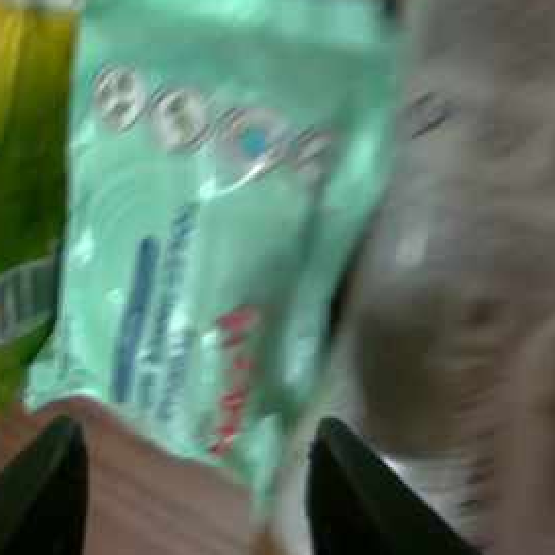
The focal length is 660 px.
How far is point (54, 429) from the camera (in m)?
0.09
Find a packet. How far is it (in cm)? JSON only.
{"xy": [233, 90], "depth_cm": 13.0}
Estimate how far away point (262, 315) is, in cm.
13.9
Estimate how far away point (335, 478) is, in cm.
7.5
